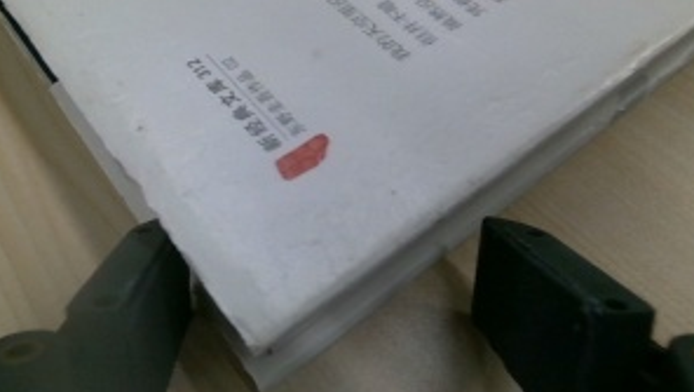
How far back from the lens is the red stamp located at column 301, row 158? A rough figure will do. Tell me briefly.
0.08 metres or so.

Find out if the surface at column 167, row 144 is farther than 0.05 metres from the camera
Yes.

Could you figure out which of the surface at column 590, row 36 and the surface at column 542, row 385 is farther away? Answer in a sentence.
The surface at column 590, row 36 sits farther back.

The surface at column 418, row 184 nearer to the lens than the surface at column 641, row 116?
Yes.

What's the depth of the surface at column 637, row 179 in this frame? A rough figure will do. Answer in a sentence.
The camera is 0.13 metres from the surface at column 637, row 179.

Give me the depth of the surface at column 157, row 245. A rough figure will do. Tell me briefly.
Around 0.08 metres.

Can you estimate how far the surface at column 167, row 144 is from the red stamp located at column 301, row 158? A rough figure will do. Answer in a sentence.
It comes to 0.02 metres.

